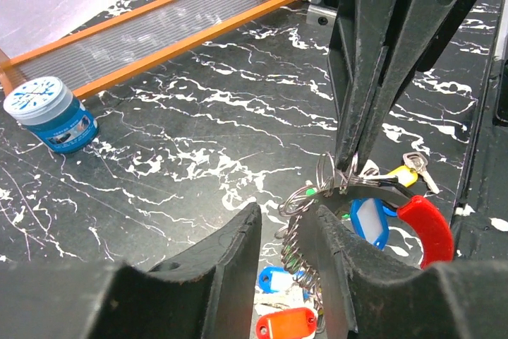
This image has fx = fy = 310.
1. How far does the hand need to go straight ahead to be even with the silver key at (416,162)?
132mm
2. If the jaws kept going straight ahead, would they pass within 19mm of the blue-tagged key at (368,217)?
no
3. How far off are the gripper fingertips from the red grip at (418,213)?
68mm
